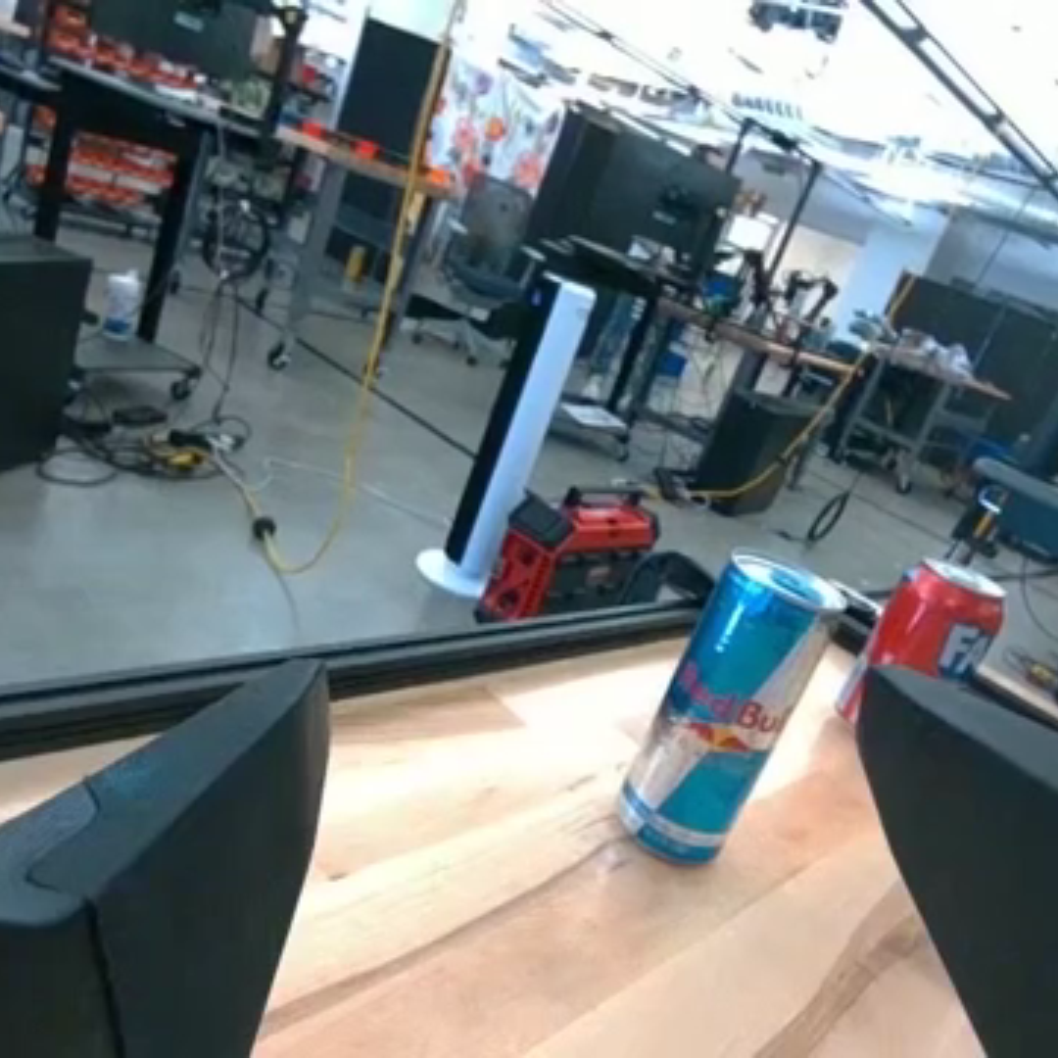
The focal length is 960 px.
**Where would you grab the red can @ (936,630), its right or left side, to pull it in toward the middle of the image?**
Left

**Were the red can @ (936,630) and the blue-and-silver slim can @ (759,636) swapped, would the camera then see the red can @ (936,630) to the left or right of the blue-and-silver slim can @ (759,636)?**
Left

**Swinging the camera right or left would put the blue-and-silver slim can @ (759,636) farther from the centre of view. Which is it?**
Left

